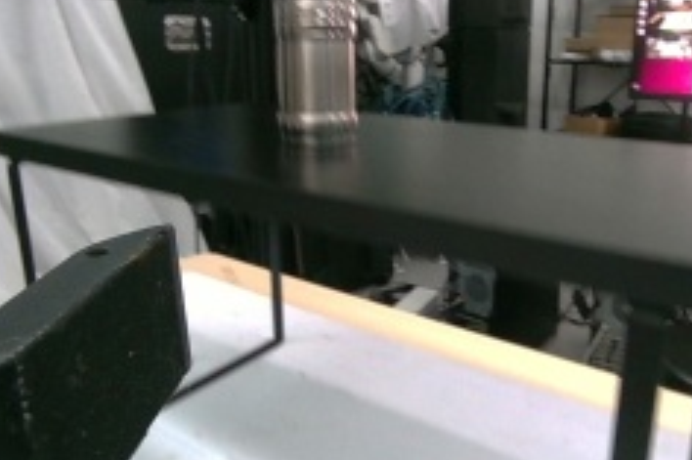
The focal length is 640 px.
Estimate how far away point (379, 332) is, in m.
0.62
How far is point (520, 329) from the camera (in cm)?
190.8
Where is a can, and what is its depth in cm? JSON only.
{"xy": [315, 62], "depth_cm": 32.1}
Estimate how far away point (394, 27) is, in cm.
288.8
